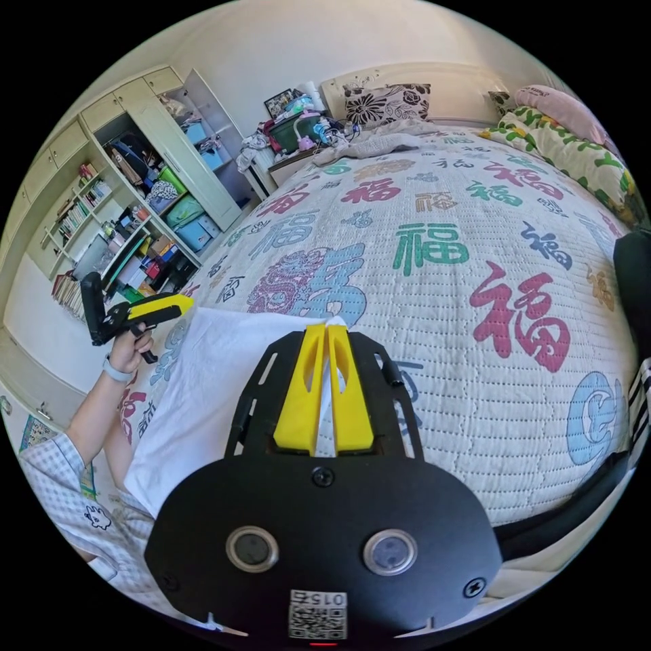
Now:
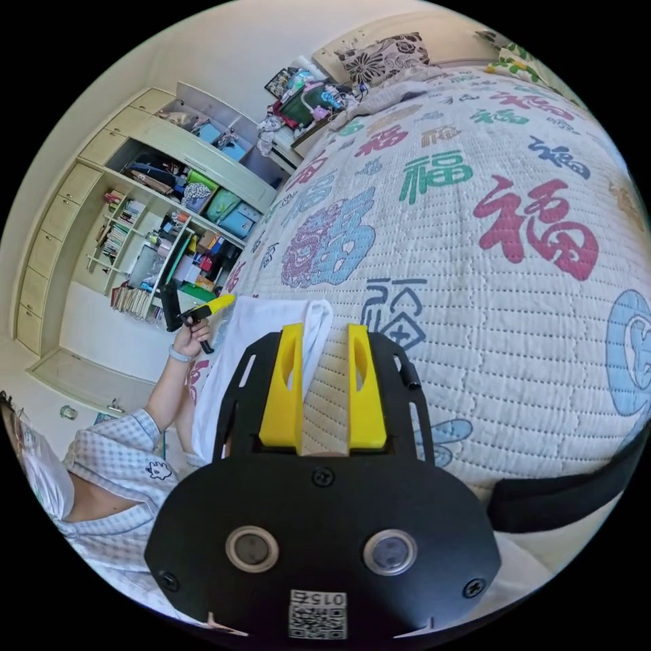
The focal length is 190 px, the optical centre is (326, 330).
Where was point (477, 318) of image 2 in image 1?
[469, 408]
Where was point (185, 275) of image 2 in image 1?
[129, 278]
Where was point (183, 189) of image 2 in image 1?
[152, 184]
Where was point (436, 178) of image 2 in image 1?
[432, 252]
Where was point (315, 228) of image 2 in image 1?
[292, 272]
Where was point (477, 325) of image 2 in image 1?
[469, 414]
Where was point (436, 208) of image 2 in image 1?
[432, 287]
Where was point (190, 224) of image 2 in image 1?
[148, 224]
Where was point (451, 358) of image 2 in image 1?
[445, 444]
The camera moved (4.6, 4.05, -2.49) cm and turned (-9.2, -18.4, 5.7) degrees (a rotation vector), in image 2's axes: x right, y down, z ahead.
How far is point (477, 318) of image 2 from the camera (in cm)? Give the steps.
Same point in image 1: (469, 408)
Lens distortion: too large to triangulate
Depth ≈ 10.9 cm
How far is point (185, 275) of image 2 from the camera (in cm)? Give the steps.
Same point in image 1: (129, 278)
Lens distortion: too large to triangulate
Depth ≈ 194.3 cm
